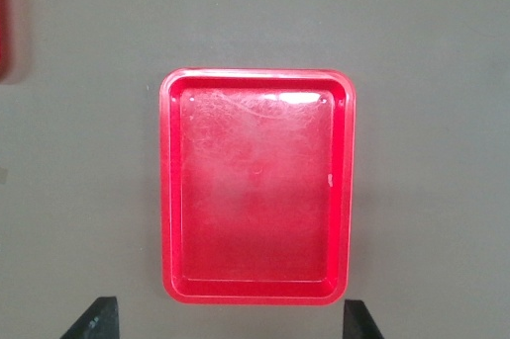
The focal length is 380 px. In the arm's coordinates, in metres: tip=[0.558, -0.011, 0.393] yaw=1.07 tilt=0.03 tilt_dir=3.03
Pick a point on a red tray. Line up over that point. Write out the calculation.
Red tray: at (170, 198)
Where the gripper would land: (252, 184)
Gap right in the image ≈ -0.114 m
Gap up in the image ≈ -0.015 m
Image right, in the arm's axes = (cos(yaw), sin(yaw)) = (cos(1.07), sin(1.07)) = (0.480, 0.877)
Image up, in the arm's axes = (-sin(yaw), cos(yaw)) = (-0.877, 0.480)
Move = gap right * image right + gap up * image up = -0.114 * (0.480, 0.877) + (-0.015) * (-0.877, 0.480) = (-0.042, -0.107) m
Goal = tip + move = (0.558, -0.011) + (-0.042, -0.107) = (0.516, -0.118) m
Length of the move = sqrt((-0.042)^2 + (-0.107)^2) = 0.115 m
Lined up to begin with (within 0.02 m)? 0.115 >= 0.02, so no
